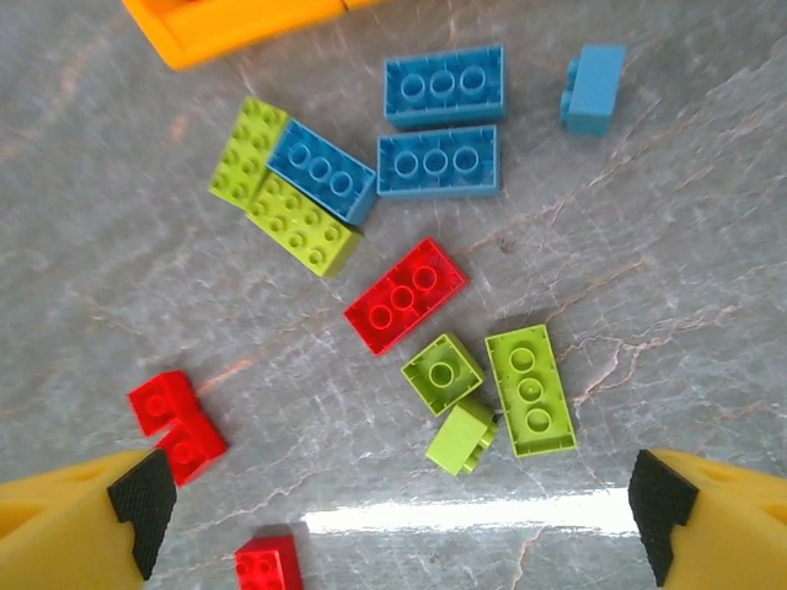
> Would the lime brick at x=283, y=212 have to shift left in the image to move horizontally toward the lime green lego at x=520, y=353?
No
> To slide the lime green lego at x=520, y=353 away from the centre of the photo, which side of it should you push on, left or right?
Left
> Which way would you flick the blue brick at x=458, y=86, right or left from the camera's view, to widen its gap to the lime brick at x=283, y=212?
Right
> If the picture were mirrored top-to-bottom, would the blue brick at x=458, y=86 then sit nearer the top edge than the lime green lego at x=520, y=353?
No
